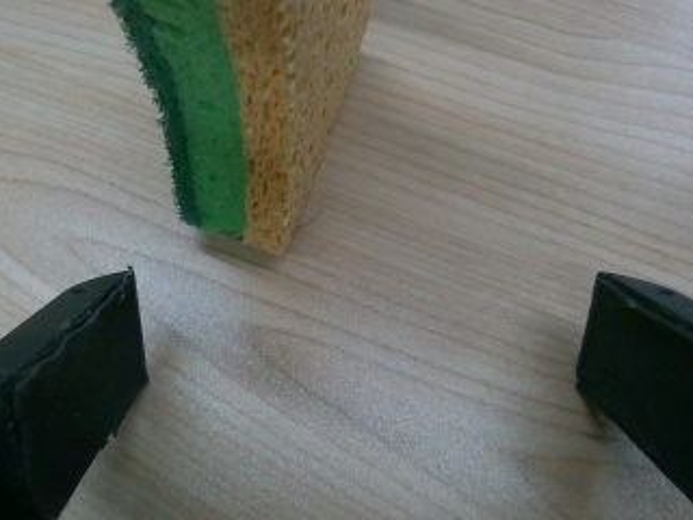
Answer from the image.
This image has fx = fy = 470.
What is the depth value of the sponge seen at (260, 107) in centimetres? Digits only. 7.1
Taking depth into account, what's the distance between pixel (215, 378) and pixel (611, 159) in centimetres? Digits only. 11.2
Need the farther of pixel (215, 378) and pixel (611, 159) from the camera. pixel (611, 159)
In this image, which is closer: pixel (211, 137) or pixel (96, 261)? pixel (211, 137)
Give the depth of pixel (468, 395) relative to the camera. Measure in centimetres. Digits only. 9.6
At what distance from the camera does pixel (505, 384) appear in centimetres? Digits only. 9.8
What is the distance between the camera and pixel (133, 196) in centimetres? Digits only. 11.5
